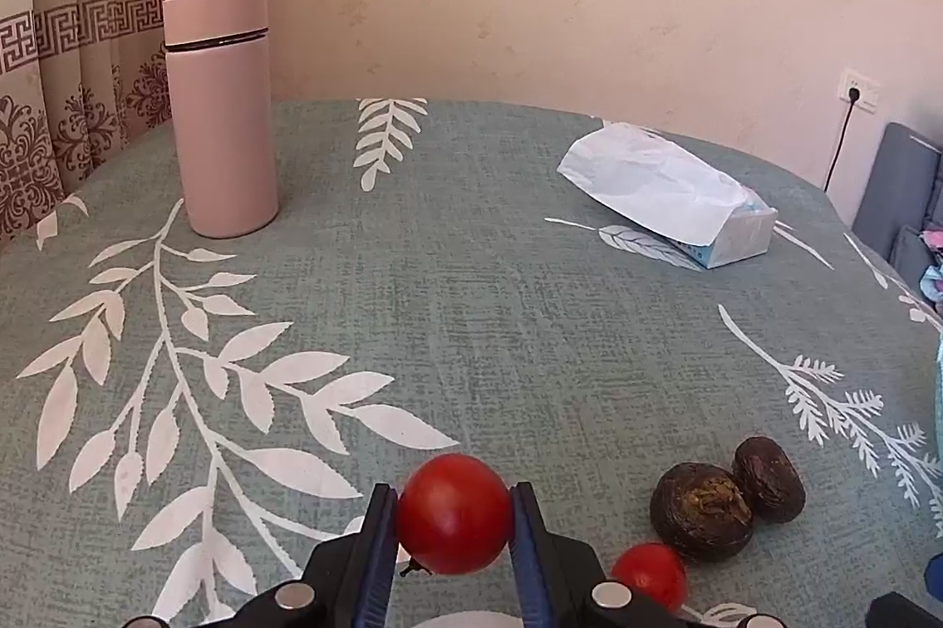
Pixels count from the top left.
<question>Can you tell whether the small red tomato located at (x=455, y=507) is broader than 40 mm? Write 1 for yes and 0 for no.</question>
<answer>0</answer>
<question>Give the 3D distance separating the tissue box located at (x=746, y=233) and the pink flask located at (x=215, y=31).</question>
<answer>360 mm</answer>
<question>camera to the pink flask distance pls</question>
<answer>211 mm</answer>
